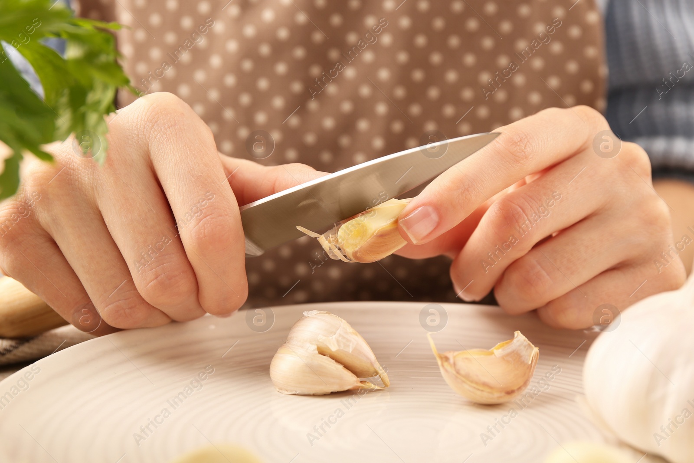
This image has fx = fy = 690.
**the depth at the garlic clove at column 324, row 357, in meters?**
The depth is 0.190 meters.

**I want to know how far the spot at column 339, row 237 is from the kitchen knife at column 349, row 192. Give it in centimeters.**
roughly 1.4 centimeters

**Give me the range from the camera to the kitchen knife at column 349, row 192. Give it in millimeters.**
I'd estimate 204 millimeters.

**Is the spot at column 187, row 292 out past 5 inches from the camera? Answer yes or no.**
Yes

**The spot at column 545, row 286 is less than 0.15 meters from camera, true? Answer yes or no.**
No

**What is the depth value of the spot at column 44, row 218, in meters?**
Estimated at 0.202 meters.

